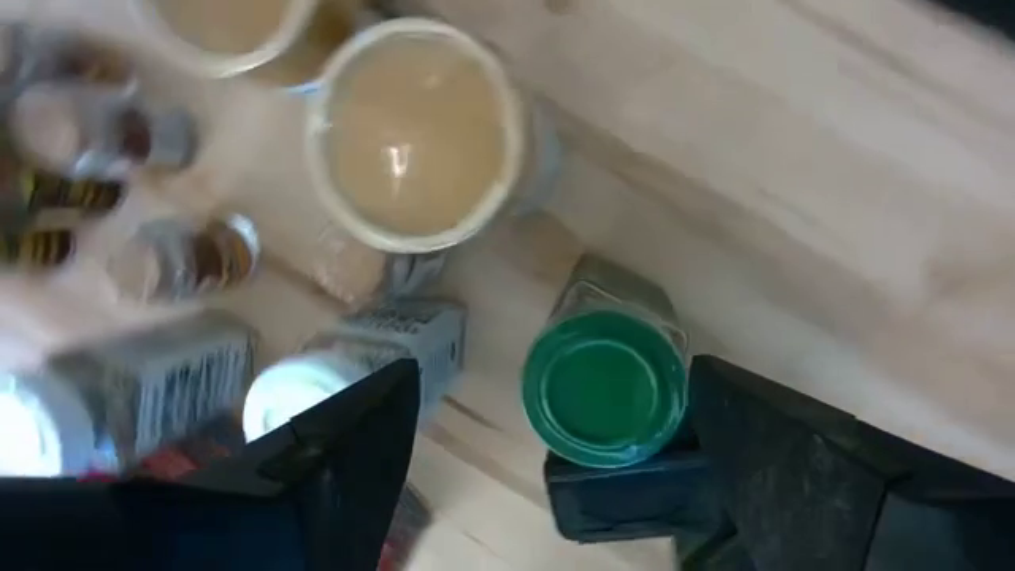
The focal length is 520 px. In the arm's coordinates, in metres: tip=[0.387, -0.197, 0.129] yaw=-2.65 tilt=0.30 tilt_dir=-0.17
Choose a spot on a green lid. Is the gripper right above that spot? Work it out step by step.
Green lid: at (605, 378)
Where the gripper would land: (575, 345)
Error right in the image ≈ 0.008 m
Error up in the image ≈ -0.009 m
Image right, in the arm's axes = (cos(yaw), sin(yaw)) = (cos(-2.65), sin(-2.65)) = (-0.882, -0.472)
Image up, in the arm's axes = (-sin(yaw), cos(yaw)) = (0.472, -0.882)
Move = error right × image right + error up × image up = 0.008 × (-0.882, -0.472) + (-0.009) × (0.472, -0.882) = (-0.011, 0.004) m
New position = tip + move = (0.387, -0.197) + (-0.011, 0.004) = (0.376, -0.193) m
Distance to move = √((-0.011)² + 0.004²) = 0.012 m
Lined up (within 0.02 m)? 0.012 < 0.02, so yes
